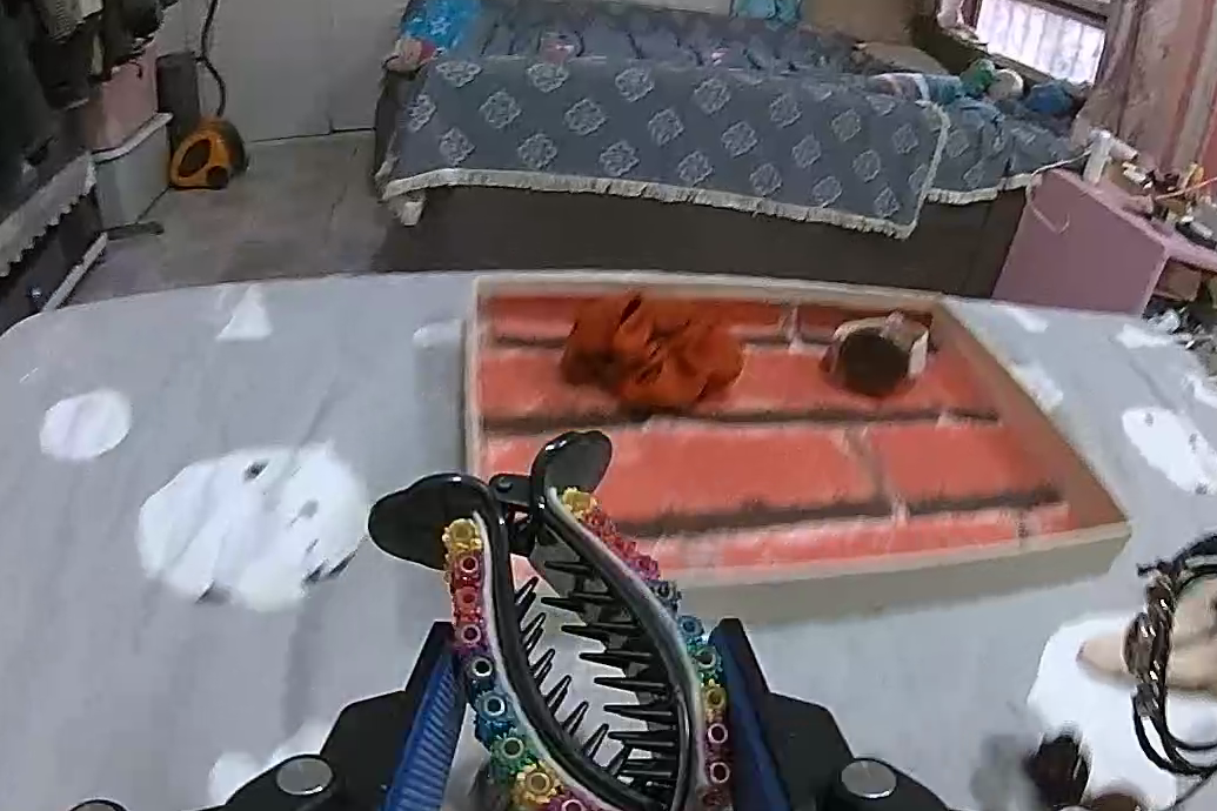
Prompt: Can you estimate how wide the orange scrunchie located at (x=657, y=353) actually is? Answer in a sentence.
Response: To grasp the orange scrunchie located at (x=657, y=353), the gripper must open about 94 mm.

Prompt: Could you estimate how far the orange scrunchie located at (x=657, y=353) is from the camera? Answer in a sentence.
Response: The depth of the orange scrunchie located at (x=657, y=353) is 389 mm.

